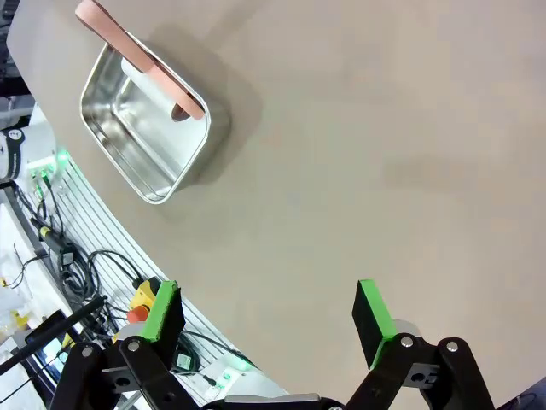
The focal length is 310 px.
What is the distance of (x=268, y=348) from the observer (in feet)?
1.236

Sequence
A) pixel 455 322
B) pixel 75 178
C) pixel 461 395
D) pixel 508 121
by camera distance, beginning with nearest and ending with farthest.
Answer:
pixel 461 395 < pixel 508 121 < pixel 455 322 < pixel 75 178

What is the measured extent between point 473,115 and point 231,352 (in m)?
0.591

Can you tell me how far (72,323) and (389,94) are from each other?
72.0 centimetres

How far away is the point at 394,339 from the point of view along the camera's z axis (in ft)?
0.313

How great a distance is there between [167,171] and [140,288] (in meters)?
0.335

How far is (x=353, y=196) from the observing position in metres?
0.291

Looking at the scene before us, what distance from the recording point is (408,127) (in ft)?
0.841

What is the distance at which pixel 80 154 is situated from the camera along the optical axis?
416mm

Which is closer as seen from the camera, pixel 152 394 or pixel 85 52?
pixel 152 394

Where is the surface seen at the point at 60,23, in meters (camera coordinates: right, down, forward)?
(-0.373, -0.324, 0.373)

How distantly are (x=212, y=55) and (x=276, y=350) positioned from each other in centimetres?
36.1

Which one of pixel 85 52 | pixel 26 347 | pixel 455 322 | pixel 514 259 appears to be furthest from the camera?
pixel 26 347

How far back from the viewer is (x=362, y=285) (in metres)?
0.127

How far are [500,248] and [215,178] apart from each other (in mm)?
311

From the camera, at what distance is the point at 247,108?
304 mm

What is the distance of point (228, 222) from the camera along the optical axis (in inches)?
13.66

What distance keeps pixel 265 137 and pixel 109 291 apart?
64.8cm

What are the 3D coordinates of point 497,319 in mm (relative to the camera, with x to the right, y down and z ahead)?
(245, 120, 264)

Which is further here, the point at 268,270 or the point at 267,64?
the point at 268,270

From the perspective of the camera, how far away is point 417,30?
0.747ft

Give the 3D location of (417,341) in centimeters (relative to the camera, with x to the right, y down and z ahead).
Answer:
(5.0, 4.6, 9.4)

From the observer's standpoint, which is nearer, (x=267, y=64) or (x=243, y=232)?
(x=267, y=64)
